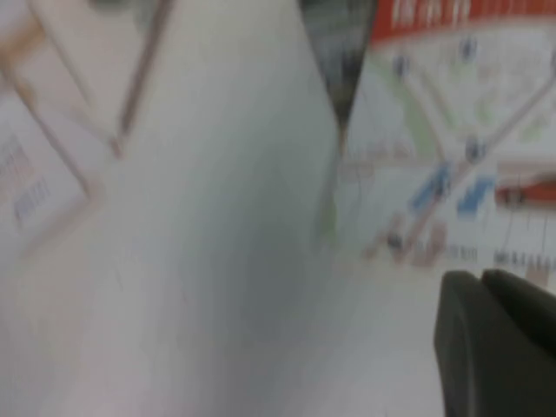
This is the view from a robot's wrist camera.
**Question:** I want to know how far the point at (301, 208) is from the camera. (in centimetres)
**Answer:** Maybe 34.1cm.

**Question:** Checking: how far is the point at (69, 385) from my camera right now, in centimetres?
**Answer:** 36.4cm.

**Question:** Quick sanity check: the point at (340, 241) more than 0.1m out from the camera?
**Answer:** yep

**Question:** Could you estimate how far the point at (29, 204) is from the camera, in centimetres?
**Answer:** Somewhere near 42.1cm.

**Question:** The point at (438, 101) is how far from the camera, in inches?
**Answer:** 12.5in.

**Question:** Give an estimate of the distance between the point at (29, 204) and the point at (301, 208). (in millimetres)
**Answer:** About 227mm apart.

